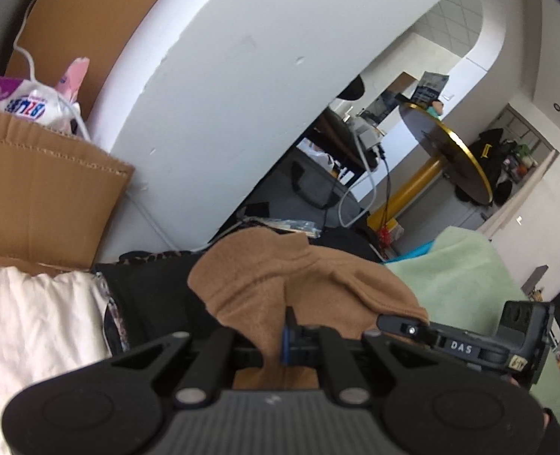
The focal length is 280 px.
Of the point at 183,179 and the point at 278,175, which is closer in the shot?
the point at 183,179

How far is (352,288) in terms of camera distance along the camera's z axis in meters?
0.190

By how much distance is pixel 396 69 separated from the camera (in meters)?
2.710

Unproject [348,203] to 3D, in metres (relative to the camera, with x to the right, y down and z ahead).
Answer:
(0.207, -0.073, 0.810)

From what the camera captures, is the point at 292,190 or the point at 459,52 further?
the point at 459,52

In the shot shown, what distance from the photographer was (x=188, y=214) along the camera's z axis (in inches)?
16.27

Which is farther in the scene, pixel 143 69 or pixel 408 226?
pixel 408 226

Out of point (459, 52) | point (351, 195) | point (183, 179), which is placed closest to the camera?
point (183, 179)

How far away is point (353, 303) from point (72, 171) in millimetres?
300

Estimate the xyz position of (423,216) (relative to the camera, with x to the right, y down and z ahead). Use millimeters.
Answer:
(1452, -124, 2501)

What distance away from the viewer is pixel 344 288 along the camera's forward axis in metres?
0.190

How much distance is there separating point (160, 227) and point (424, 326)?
0.382m

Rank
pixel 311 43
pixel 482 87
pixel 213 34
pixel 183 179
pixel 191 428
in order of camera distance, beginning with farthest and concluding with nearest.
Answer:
pixel 482 87
pixel 183 179
pixel 311 43
pixel 213 34
pixel 191 428

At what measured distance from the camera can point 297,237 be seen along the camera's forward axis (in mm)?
156

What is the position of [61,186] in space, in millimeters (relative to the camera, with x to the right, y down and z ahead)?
(-241, -49, 230)

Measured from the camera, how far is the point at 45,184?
217 millimetres

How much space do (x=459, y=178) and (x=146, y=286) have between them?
1.259 m

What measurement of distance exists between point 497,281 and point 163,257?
0.474 m

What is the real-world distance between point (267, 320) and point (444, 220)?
2.776 metres

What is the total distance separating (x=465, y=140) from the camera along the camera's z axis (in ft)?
6.610

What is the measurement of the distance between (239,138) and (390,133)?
1858 millimetres

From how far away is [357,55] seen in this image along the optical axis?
12.95 inches

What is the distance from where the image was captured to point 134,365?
0.219ft
